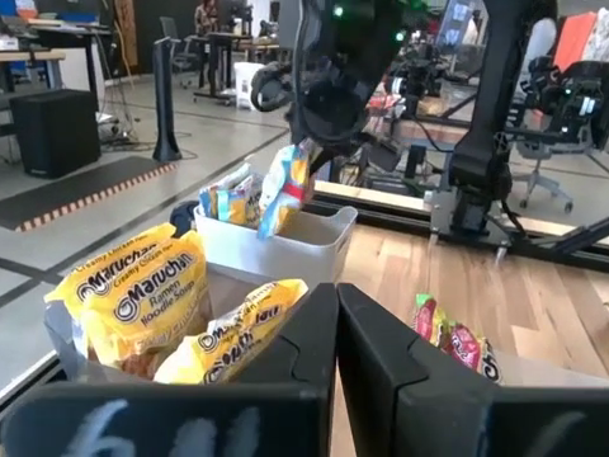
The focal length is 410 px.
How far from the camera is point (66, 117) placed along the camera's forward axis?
3061 mm

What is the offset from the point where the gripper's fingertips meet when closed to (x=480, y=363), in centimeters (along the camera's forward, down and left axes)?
(17.0, 7.2, -11.1)

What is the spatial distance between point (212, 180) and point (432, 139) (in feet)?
6.883

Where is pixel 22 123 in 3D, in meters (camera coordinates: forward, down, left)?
(2.921, -0.753, 2.030)

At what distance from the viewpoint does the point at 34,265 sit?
203.7cm

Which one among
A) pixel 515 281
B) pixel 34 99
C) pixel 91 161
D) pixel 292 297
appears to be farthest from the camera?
pixel 91 161

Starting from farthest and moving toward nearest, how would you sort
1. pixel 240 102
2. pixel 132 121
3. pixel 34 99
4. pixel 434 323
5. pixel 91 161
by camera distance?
1. pixel 240 102
2. pixel 132 121
3. pixel 91 161
4. pixel 34 99
5. pixel 434 323

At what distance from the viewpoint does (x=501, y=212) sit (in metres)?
0.768

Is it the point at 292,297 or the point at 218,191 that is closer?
the point at 292,297

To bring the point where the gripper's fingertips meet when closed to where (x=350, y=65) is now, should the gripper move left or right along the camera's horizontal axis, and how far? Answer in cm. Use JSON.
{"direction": "right", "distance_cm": 3.5}

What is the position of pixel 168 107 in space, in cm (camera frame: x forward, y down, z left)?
(354.5, -104.7, 117.9)

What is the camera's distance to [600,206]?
336.2 centimetres

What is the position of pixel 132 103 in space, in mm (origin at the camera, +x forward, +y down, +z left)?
(4857, -1483, 2041)

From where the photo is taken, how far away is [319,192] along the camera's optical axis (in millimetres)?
803

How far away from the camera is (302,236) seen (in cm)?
61.7

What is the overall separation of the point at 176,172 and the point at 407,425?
3.565 m

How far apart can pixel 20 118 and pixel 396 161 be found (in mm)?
3344

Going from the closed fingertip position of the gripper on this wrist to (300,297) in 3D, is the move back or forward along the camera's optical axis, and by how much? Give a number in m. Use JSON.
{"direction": "forward", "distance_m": 0.247}

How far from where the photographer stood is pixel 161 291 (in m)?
0.351

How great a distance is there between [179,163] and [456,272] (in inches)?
131.86

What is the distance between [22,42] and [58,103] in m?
0.725

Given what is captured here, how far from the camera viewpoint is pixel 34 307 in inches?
69.12

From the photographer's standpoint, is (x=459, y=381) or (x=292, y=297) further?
(x=292, y=297)

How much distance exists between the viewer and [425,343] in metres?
0.073

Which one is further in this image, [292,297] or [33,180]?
[33,180]

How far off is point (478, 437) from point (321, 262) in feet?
1.456

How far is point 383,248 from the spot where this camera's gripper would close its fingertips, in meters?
0.562
